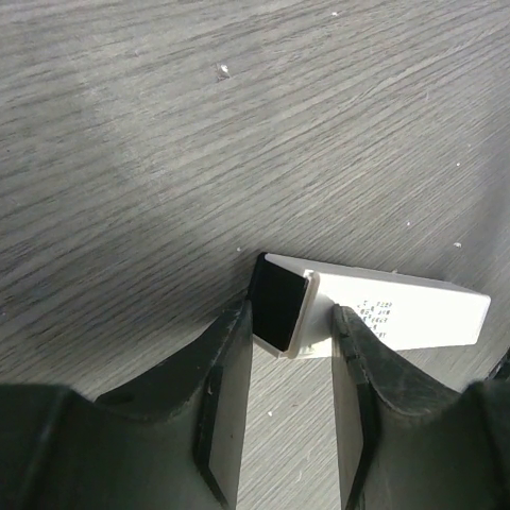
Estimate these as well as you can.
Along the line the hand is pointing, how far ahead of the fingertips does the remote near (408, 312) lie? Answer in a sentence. In the pointing direction, the distance still to close between the jaws and the remote near (408, 312) is 0.8 in.
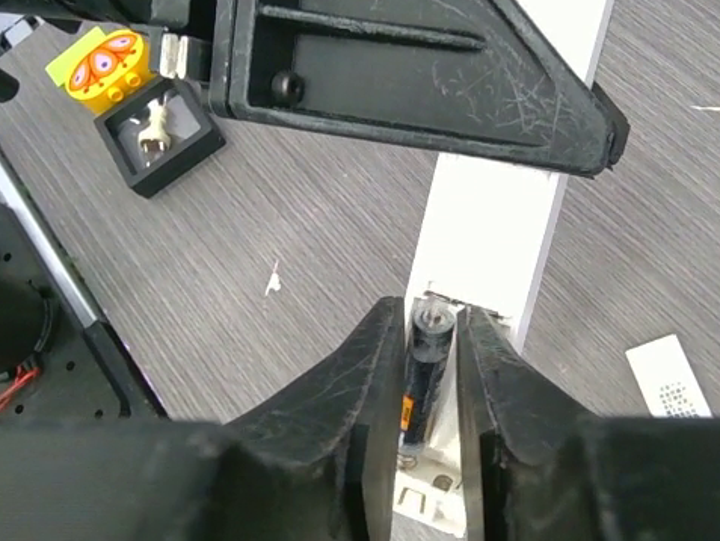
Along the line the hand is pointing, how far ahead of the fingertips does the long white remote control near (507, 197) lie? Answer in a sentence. In the pointing direction, the distance still to close between the jaws and the long white remote control near (507, 197) is 0.9 in.
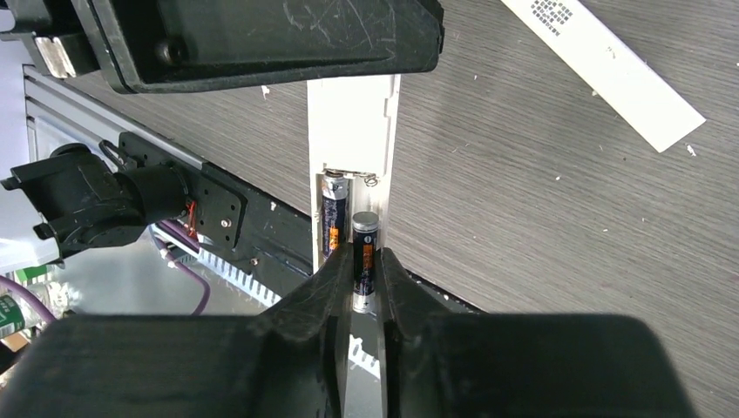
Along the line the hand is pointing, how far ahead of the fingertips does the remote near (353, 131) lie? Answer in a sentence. In the pointing direction, the distance still to close between the jaws and the remote near (353, 131) is 0.6 in.
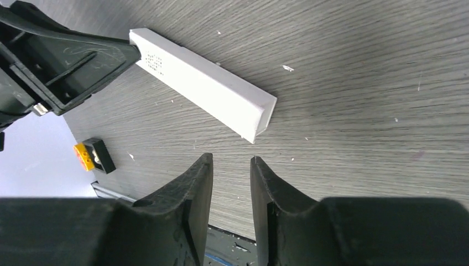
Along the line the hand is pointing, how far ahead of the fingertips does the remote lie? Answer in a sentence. In the pointing direction, the distance still to close between the jaws and the remote is 2.3 in.
